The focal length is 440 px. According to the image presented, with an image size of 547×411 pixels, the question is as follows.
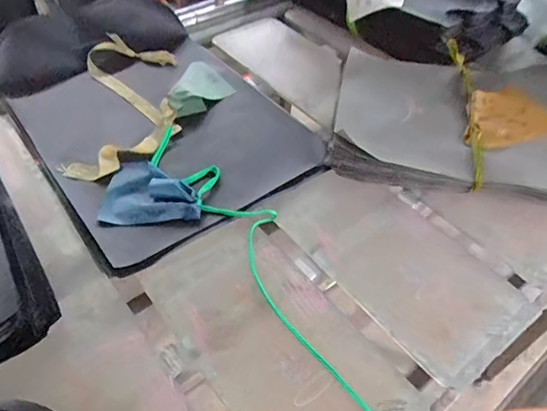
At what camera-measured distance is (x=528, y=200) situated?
0.682m

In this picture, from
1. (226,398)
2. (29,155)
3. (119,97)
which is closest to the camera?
(226,398)

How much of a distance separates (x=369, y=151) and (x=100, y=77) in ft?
1.919

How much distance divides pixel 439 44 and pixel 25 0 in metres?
1.529

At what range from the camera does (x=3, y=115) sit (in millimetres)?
834

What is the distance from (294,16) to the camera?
113.6 centimetres

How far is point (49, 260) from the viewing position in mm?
626

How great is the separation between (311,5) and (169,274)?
0.862 metres

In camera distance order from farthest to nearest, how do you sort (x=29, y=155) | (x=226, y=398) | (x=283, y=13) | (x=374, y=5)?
(x=283, y=13), (x=374, y=5), (x=29, y=155), (x=226, y=398)

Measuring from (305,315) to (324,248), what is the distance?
0.358ft

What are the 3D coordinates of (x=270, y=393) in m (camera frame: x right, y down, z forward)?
(-0.003, 0.222, 0.520)

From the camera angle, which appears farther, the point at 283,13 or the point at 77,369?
the point at 283,13

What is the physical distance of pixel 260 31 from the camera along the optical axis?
1.112 metres

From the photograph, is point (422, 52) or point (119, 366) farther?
point (422, 52)

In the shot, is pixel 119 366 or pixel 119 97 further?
pixel 119 97

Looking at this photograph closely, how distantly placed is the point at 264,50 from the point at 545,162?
65.9cm

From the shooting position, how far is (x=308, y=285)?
62.2cm

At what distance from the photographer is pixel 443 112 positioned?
2.635 feet

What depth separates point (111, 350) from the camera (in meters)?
0.554

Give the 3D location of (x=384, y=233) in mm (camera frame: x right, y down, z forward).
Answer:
(173, 44, 685)

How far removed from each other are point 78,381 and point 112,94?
1.889ft

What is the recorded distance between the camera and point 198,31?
1.136 meters

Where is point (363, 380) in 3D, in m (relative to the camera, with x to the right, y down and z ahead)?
(0.109, 0.212, 0.535)
